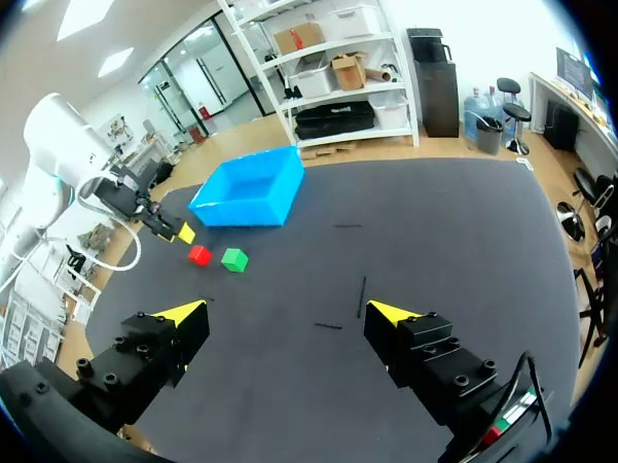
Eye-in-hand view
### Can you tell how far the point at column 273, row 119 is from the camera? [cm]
300.9 centimeters

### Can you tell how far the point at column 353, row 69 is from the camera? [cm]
119.3 centimeters

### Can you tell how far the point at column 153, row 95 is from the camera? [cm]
299.7 centimeters

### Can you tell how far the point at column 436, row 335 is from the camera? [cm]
6.7 centimeters

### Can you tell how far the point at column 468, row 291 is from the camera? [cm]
21.5 centimeters

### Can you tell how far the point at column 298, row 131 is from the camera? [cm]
184.2 centimeters

